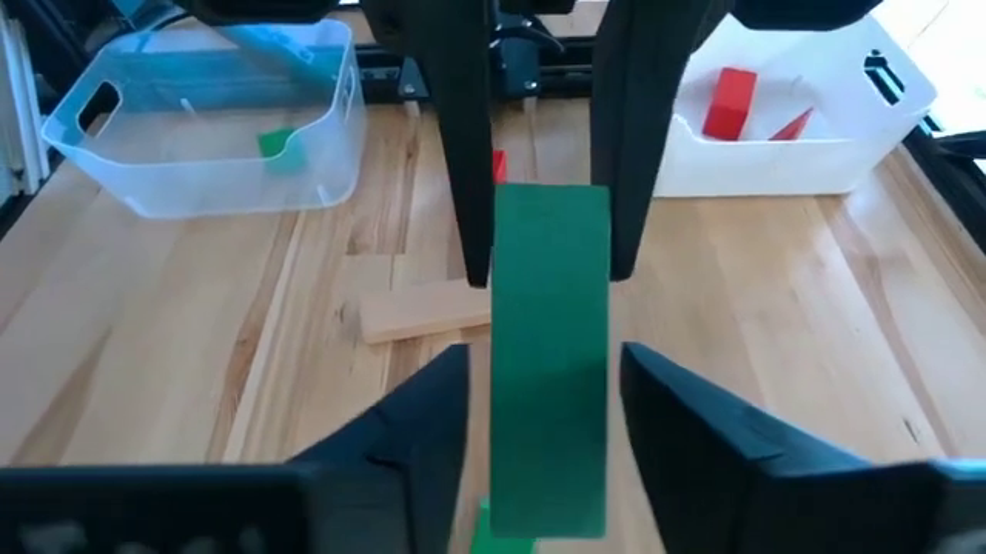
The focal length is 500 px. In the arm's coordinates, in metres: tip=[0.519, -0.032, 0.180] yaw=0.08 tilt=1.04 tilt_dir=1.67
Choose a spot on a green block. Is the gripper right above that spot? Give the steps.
Green block: at (549, 356)
Spot straight below the gripper: (551, 363)
Gap right in the picture ~ 0.000 m
Gap up in the picture ~ -0.004 m
Picture right, in the arm's axes = (cos(yaw), sin(yaw)) = (cos(0.08), sin(0.08)) = (0.997, 0.080)
Picture up, in the arm's axes = (-sin(yaw), cos(yaw)) = (-0.080, 0.997)
Move = gap right * picture right + gap up * picture up = 0.000 * (0.997, 0.080) + (-0.004) * (-0.080, 0.997) = (0.000, -0.004) m
Goal = tip + move = (0.519, -0.032) + (0.000, -0.004) = (0.519, -0.036) m
Length of the move = sqrt(0.000**2 + (-0.004)**2) = 0.004 m
Lined up (within 0.02 m)? 0.004 < 0.02, so yes
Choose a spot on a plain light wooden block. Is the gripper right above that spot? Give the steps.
Plain light wooden block: at (439, 307)
Spot straight below the gripper: (551, 363)
Gap right in the picture ~ -0.056 m
Gap up in the picture ~ 0.135 m
Picture right, in the arm's axes = (cos(yaw), sin(yaw)) = (cos(0.08), sin(0.08)) = (0.997, 0.080)
Picture up, in the arm's axes = (-sin(yaw), cos(yaw)) = (-0.080, 0.997)
Move = gap right * picture right + gap up * picture up = -0.056 * (0.997, 0.080) + 0.135 * (-0.080, 0.997) = (-0.067, 0.130) m
Goal = tip + move = (0.519, -0.032) + (-0.067, 0.130) = (0.452, 0.098) m
Length of the move = sqrt((-0.067)**2 + 0.130**2) = 0.146 m
Lined up (within 0.02 m)? 0.146 >= 0.02, so no
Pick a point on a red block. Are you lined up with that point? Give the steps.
Red block: at (727, 114)
Spot straight below the gripper: (551, 363)
Gap right in the picture ~ 0.170 m
Gap up in the picture ~ 0.308 m
Picture right, in the arm's axes = (cos(yaw), sin(yaw)) = (cos(0.08), sin(0.08)) = (0.997, 0.080)
Picture up, in the arm's axes = (-sin(yaw), cos(yaw)) = (-0.080, 0.997)
Move = gap right * picture right + gap up * picture up = 0.170 * (0.997, 0.080) + 0.308 * (-0.080, 0.997) = (0.145, 0.321) m
Goal = tip + move = (0.519, -0.032) + (0.145, 0.321) = (0.664, 0.289) m
Length of the move = sqrt(0.145**2 + 0.321**2) = 0.352 m
Lined up (within 0.02 m)? 0.352 >= 0.02, so no
